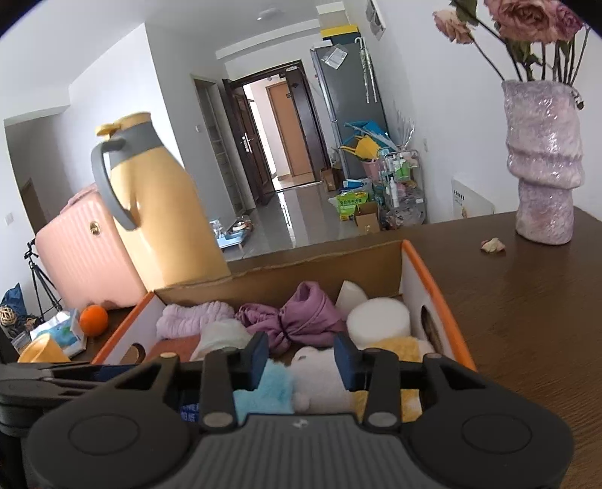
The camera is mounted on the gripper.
Operator: What depth does the camera see the spot at 391,72 at?
Robot: 164.5 cm
Operator: How far are the spot at 446,174 and the spot at 215,45 from each other?
Robot: 384.0 cm
Operator: Tell me: the spot at 461,260 or the spot at 215,45, which is nearer the camera?
Robot: The spot at 461,260
Operator: Judging from the image, how far is the spot at 299,268 from the spot at 391,72?
Robot: 211.1 cm
Operator: please estimate depth for the spot at 446,174
Robot: 126.8 cm
